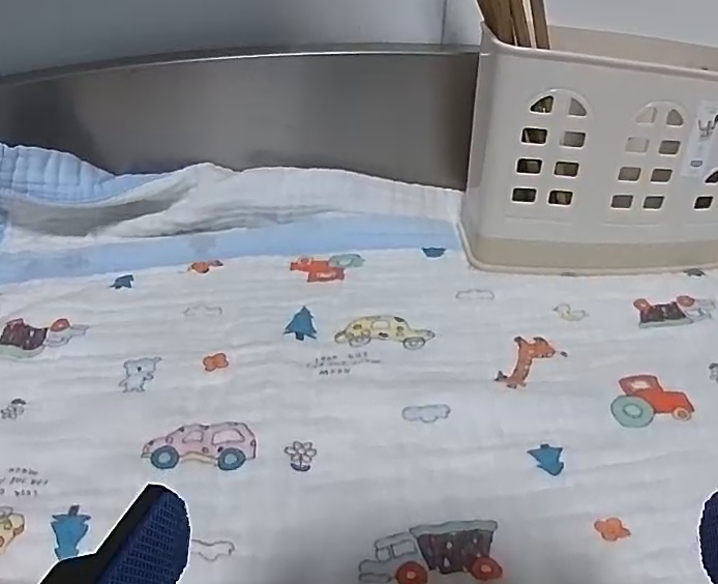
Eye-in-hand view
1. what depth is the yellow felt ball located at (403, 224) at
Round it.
I can't see the yellow felt ball here.
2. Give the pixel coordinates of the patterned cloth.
(439, 419)
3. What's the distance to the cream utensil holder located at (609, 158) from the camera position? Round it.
Seen from the camera, the cream utensil holder located at (609, 158) lies at a depth of 34 cm.
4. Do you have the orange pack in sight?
no
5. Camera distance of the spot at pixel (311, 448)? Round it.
Along the camera's viewing axis, the spot at pixel (311, 448) is 27 cm out.
